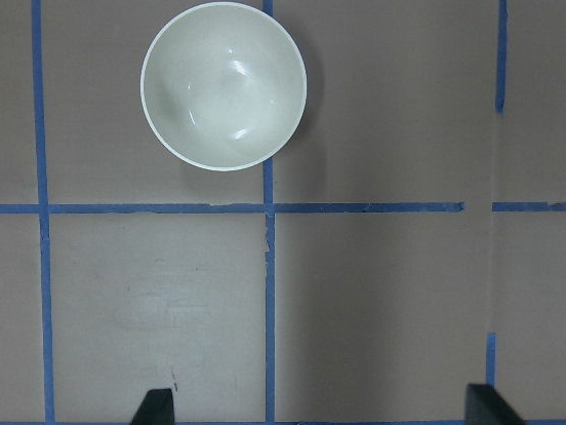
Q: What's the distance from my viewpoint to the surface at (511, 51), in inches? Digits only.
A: 19.7
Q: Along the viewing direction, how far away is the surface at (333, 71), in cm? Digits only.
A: 50.3
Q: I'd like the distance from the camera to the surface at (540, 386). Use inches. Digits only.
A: 20.3
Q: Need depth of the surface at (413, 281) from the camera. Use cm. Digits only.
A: 51.0
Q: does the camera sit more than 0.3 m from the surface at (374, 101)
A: yep
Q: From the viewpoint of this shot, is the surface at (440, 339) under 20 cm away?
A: nope
